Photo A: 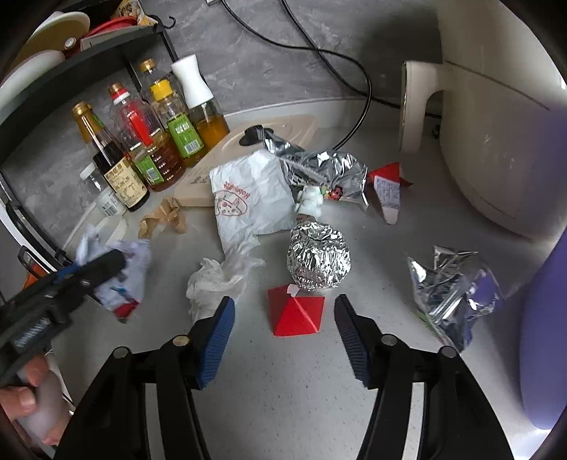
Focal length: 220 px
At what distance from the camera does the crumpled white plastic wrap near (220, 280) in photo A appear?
approx. 177mm
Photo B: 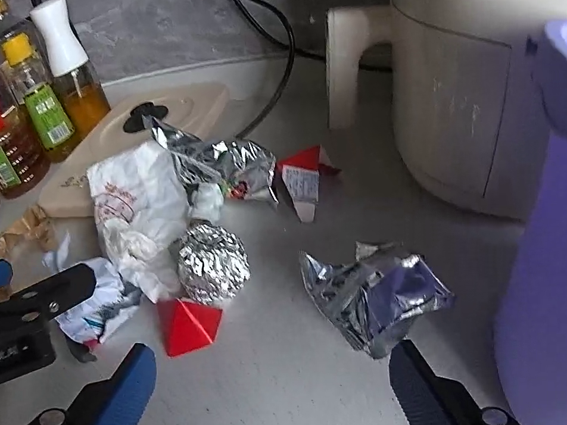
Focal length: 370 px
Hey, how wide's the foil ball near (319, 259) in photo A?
approx. 44mm
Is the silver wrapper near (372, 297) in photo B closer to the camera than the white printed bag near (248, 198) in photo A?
yes
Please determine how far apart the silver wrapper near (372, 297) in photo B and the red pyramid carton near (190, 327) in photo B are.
approx. 102mm
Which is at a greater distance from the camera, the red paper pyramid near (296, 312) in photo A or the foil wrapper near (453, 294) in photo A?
the red paper pyramid
